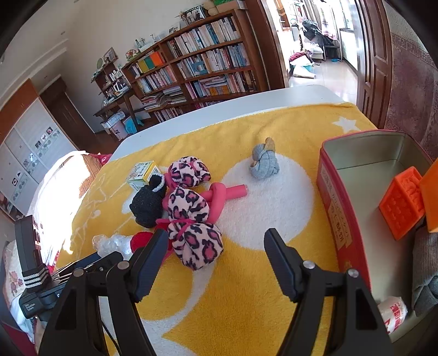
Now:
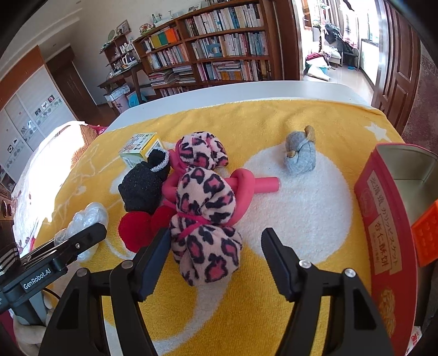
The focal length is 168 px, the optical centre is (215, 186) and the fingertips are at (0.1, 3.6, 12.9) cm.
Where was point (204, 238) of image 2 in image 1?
[195, 230]
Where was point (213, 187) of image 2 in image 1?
[192, 198]
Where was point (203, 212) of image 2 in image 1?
[190, 215]
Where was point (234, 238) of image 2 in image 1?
[215, 229]
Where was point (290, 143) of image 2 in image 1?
[253, 155]
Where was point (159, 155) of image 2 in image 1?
[157, 179]
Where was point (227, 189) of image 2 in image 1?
[201, 198]
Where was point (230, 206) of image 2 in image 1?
[205, 208]
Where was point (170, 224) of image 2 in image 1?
[168, 230]
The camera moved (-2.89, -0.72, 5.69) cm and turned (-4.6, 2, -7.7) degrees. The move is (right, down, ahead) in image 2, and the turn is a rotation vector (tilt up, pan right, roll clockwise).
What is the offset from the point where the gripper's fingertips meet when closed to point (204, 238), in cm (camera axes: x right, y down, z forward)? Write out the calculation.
Same point in image 1: (195, 230)
Lens distortion: small
Corrected for the turn = (195, 230) rotated by (4.6, -2, 7.7) degrees = (185, 213)
Disparity in y = 213 − 238 = -25 px
Pixels from centre = 213 − 186 = 27 px
Depth = (focal length × move down − pixels from centre × move ahead) ÷ disparity = (168 × (-0.72) − 27 × 5.69) ÷ (-25) = (-120.96 − 153.63) ÷ (-25) = -274.59 ÷ (-25) = 11.0 cm
Right of the camera = (x − centre x) × depth ÷ focal length = (204 − 215) × 11.0 ÷ 168 = -0.7 cm
Down from the camera = (y − centre y) × depth ÷ focal length = (238 − 186) × 11.0 ÷ 168 = 3.4 cm
From the fingertips = (right, down, depth) − fingertips = (-0.7, 3.4, 11.0) − (0.1, 3.6, 12.9) = (-0.8, -0.2, -1.9) cm
Between the fingers? yes
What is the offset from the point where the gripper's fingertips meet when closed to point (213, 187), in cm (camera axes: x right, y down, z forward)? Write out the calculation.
Same point in image 1: (192, 198)
Lens distortion: small
Corrected for the turn = (192, 198) rotated by (4.6, -2, 7.7) degrees = (186, 181)
Disparity in x = 186 − 213 = -27 px
Pixels from centre = 186 − 215 = -29 px
Depth = (focal length × move right − pixels from centre × move ahead) ÷ disparity = (168 × (-2.89) − (-29) × 5.69) ÷ (-27) = (-485.52 − (-165.01)) ÷ (-27) = -320.51 ÷ (-27) = 11.9 cm
Right of the camera = (x − centre x) × depth ÷ focal length = (213 − 215) × 11.9 ÷ 168 = -0.1 cm
Down from the camera = (y − centre y) × depth ÷ focal length = (187 − 186) × 11.9 ÷ 168 = 0.1 cm
From the fingertips = (right, down, depth) − fingertips = (-0.1, 0.1, 11.9) − (0.1, 3.6, 12.9) = (-0.2, -3.5, -1.0) cm
Between the fingers? no
